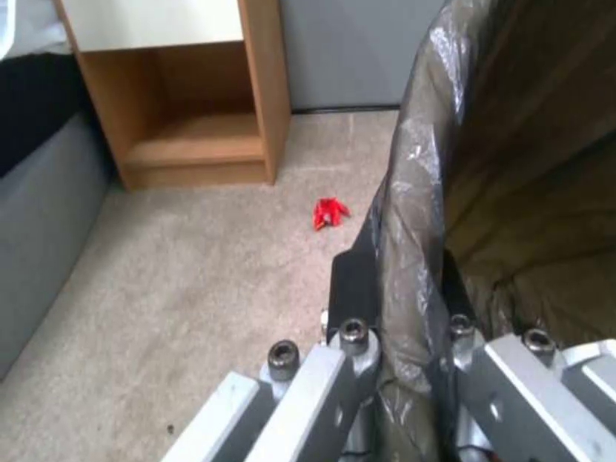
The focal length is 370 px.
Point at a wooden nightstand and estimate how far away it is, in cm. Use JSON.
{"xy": [170, 70], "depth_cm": 115.1}
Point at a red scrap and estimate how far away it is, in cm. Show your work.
Pixel: (328, 213)
Edge pixels: (313, 216), (347, 207)
Apparent span = sqrt((347 - 313)^2 + (216 - 207)^2) = 35 px
Physical span: about 8.5 cm
Distance from the camera = focal length * physical span / apparent span = 370 * 8.5 / 35 = 89.9 cm
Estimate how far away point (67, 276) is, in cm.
76.8
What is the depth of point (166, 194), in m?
0.963
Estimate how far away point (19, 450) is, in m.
0.541
